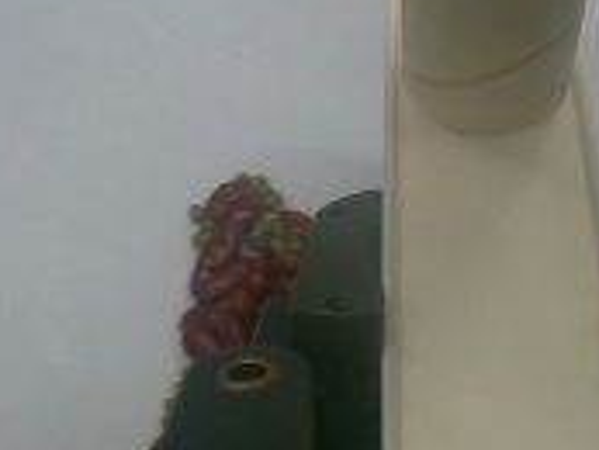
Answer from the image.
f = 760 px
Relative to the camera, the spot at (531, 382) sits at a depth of 7.5 cm.
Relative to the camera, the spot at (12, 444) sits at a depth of 18.3 cm.
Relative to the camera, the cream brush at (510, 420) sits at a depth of 7.3 cm.
